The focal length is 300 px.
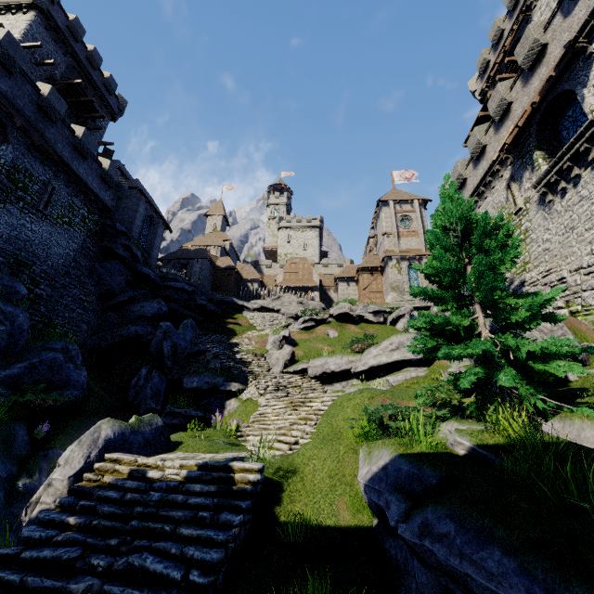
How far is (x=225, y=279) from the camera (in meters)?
42.1

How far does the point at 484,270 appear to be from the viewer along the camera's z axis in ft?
24.8

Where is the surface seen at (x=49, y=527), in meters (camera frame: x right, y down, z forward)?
(-4.55, 4.24, 5.46)

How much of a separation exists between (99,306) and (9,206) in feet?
29.0

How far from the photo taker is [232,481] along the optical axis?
6371 millimetres

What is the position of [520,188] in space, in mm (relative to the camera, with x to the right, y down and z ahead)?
(13540, -6559, 18016)

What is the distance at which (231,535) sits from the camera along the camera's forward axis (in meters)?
5.07

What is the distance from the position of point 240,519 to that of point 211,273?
3884 cm

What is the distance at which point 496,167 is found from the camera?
786 inches

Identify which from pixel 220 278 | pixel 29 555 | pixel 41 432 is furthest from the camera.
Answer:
pixel 220 278

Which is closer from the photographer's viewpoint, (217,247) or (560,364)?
(560,364)

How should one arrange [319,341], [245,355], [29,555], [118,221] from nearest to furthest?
1. [29,555]
2. [245,355]
3. [319,341]
4. [118,221]

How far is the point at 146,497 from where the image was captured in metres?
6.08

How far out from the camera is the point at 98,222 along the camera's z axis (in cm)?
2472

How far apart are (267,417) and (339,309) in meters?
16.2

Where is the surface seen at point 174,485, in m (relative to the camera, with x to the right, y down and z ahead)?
(-2.60, 4.03, 6.33)

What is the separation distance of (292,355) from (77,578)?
49.6 ft

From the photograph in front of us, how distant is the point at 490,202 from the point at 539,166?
5.00 m

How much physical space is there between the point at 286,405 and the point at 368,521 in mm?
7016

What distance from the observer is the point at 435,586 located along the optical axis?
385cm

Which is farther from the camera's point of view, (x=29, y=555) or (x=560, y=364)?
(x=560, y=364)

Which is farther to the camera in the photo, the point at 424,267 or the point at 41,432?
the point at 41,432

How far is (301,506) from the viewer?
21.5 ft
